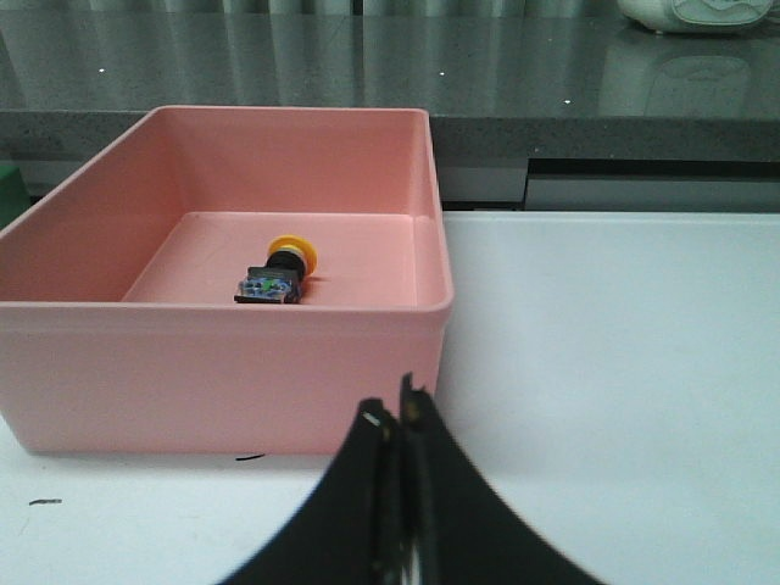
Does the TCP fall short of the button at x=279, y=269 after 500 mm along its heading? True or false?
false
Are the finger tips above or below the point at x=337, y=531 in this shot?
above
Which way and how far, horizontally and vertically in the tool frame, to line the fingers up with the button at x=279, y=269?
left by 8.1 cm; down by 7.3 cm
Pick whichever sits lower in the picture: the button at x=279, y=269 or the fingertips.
the fingertips
